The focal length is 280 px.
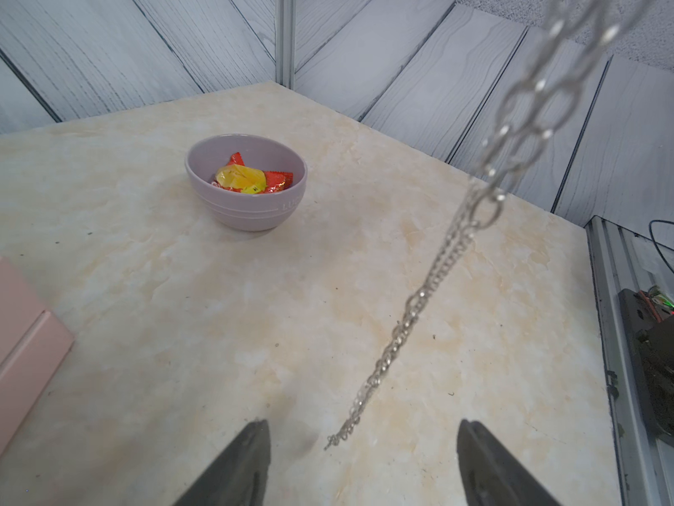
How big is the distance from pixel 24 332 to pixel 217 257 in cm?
13.3

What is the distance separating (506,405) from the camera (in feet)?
0.751

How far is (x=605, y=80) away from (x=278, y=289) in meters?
0.589

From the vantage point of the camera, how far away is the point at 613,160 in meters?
0.468

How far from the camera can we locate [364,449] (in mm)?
188

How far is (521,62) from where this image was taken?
47.9 centimetres

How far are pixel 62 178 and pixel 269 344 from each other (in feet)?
0.927

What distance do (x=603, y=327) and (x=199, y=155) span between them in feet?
1.617

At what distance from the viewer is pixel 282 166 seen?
33.3 cm

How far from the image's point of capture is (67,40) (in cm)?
37.8

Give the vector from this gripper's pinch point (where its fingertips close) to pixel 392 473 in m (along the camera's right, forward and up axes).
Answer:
(0.031, 0.088, -0.083)

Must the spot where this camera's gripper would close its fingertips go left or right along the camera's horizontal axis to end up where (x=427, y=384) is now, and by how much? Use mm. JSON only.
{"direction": "right", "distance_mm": 70}

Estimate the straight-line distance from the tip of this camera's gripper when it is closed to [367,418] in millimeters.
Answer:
125

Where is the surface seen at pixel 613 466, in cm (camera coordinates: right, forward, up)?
(22.7, 21.0, -16.4)

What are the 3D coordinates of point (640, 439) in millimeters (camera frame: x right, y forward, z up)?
(267, 225, -153)

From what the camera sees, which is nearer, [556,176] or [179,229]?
[179,229]

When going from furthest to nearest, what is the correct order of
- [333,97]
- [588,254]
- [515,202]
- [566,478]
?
1. [333,97]
2. [515,202]
3. [588,254]
4. [566,478]

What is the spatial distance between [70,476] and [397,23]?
2.274 ft

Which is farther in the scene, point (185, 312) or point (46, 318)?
point (185, 312)

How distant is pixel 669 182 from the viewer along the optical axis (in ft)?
1.458

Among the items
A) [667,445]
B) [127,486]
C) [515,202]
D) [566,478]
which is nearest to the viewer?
[127,486]

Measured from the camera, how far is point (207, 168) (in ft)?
1.031

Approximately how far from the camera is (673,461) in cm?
21.7

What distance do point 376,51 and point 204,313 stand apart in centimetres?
57.5

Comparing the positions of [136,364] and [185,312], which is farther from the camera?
[185,312]

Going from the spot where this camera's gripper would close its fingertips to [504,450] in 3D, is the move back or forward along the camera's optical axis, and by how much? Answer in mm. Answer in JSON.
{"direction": "back", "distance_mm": 21}

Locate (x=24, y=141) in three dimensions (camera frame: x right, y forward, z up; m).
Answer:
(-0.348, 0.344, 0.115)
